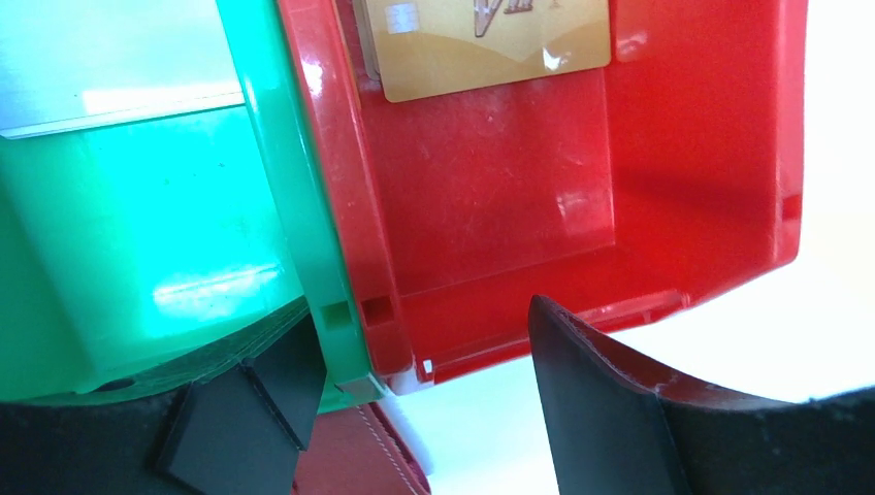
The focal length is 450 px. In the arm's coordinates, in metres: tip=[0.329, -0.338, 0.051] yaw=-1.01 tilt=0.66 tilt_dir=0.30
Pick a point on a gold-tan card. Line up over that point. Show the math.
Gold-tan card: at (457, 45)
Going straight down, the gripper lands at: (418, 275)
Offset right in the image ≈ 0.014 m
Offset up in the image ≈ 0.083 m
Image right, in the arm's axes = (cos(yaw), sin(yaw)) = (cos(-1.01), sin(-1.01)) = (0.532, -0.847)
Image up, in the arm's axes = (-sin(yaw), cos(yaw)) = (0.847, 0.532)
Move = offset right · image right + offset up · image up = 0.014 · (0.532, -0.847) + 0.083 · (0.847, 0.532) = (0.078, 0.032) m
New position = tip + move = (0.329, -0.338) + (0.078, 0.032) = (0.407, -0.306) m
Distance to move = √(0.078² + 0.032²) = 0.084 m
Lined up to begin with (within 0.02 m)? 0.084 ≥ 0.02, so no
